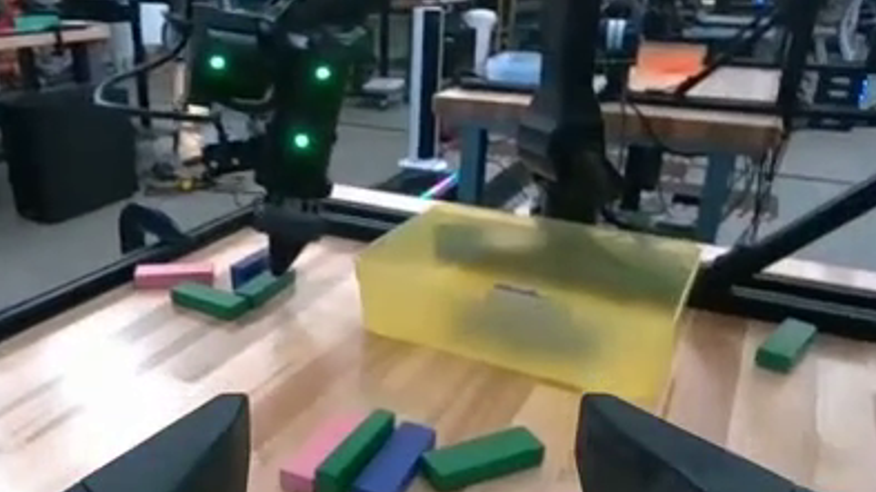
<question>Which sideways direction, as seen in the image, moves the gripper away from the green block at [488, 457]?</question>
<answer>left</answer>
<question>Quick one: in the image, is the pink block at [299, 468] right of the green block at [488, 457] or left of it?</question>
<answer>left</answer>
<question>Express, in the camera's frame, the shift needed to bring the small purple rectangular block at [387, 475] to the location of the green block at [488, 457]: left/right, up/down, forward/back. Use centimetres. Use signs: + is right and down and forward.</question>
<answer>(6.2, -0.7, 1.7)</answer>
